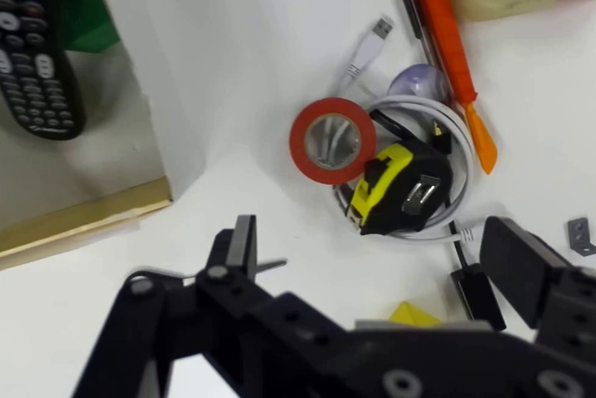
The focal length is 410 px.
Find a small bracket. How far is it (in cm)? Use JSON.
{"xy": [582, 238], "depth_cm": 35.8}
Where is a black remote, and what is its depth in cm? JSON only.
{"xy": [28, 64], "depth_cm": 26.0}
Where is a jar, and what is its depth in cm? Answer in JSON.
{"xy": [501, 3], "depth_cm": 28.4}
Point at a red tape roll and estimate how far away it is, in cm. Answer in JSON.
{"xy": [301, 148], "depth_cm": 31.8}
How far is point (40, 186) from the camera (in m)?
0.35
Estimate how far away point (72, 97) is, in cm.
29.5
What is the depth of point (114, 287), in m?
0.38
